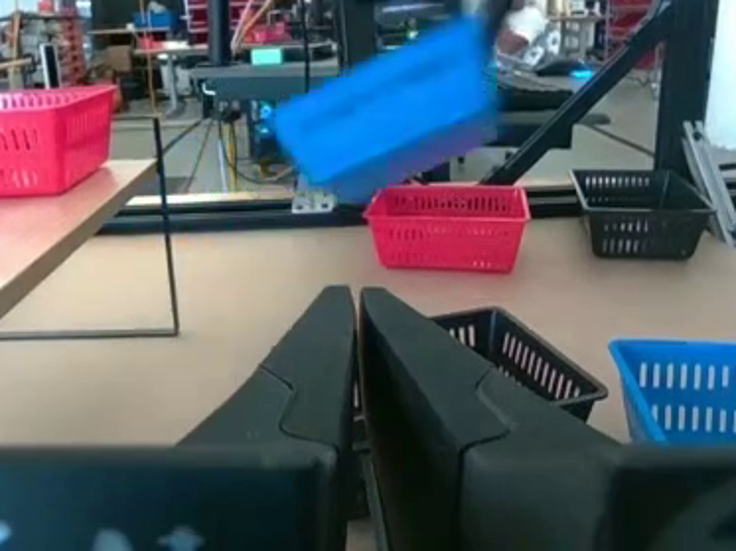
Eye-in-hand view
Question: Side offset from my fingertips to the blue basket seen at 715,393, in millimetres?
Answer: Right 234 mm

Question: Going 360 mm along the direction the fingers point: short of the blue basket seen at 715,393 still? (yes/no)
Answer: No

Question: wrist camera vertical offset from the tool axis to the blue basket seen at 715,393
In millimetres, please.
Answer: Down 177 mm

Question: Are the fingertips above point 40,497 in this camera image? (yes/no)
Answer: Yes

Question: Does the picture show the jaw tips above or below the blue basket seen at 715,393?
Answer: Above

